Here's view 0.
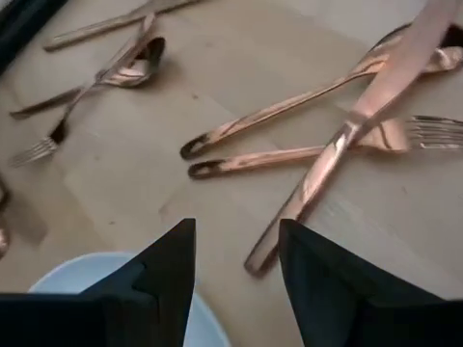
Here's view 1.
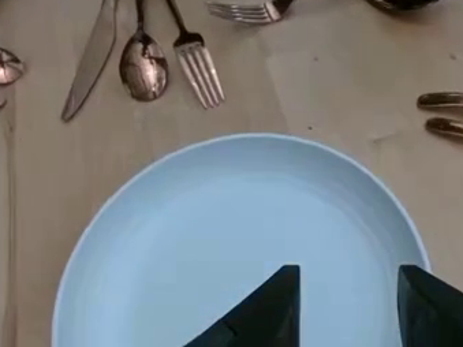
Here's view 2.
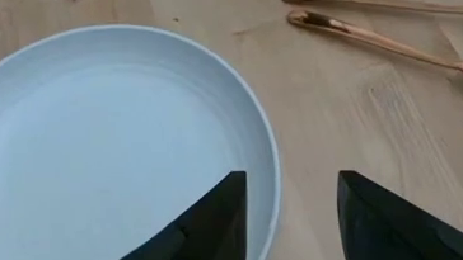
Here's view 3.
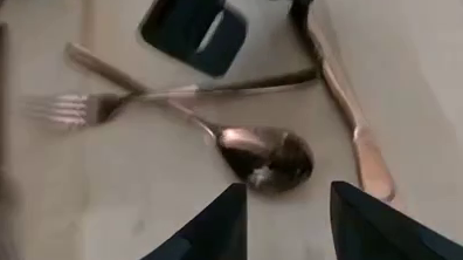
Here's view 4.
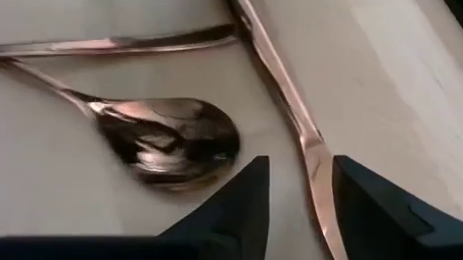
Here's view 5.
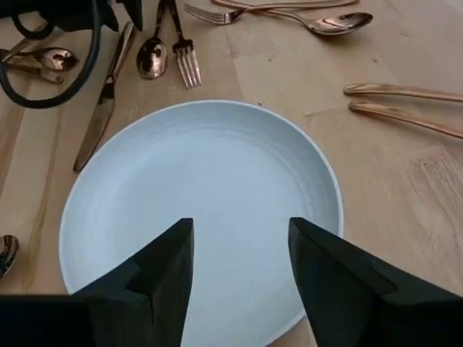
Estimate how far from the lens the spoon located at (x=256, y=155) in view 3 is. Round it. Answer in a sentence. The photo places the spoon located at (x=256, y=155) in view 3 at a depth of 9 inches.
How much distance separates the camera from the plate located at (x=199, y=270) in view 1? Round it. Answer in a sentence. From the lens, the plate located at (x=199, y=270) in view 1 is about 10 inches away.
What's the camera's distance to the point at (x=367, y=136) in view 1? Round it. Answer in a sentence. In camera coordinates, the point at (x=367, y=136) in view 1 has a depth of 11 inches.
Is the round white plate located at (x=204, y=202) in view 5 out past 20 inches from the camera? nope
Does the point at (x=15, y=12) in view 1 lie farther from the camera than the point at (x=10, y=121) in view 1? yep
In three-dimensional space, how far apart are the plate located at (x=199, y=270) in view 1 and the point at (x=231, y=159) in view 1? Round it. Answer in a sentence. The straight-line distance between the plate located at (x=199, y=270) in view 1 and the point at (x=231, y=159) in view 1 is 3 inches.
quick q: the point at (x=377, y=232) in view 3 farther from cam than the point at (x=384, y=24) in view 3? nope
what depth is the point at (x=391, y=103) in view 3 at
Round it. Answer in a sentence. Judging by eye, the point at (x=391, y=103) in view 3 is 9 inches from the camera.
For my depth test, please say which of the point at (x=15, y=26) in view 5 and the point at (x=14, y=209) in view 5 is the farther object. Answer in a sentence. Comparing how far the point at (x=15, y=26) in view 5 and the point at (x=14, y=209) in view 5 are from the camera, the farther is the point at (x=15, y=26) in view 5.
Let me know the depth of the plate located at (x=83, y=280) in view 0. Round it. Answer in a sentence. Judging by eye, the plate located at (x=83, y=280) in view 0 is 8 inches from the camera.
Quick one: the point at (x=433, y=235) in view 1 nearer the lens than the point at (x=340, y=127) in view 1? yep
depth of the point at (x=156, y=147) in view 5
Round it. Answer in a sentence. The z-distance from the camera to the point at (x=156, y=147) in view 5 is 10 inches.
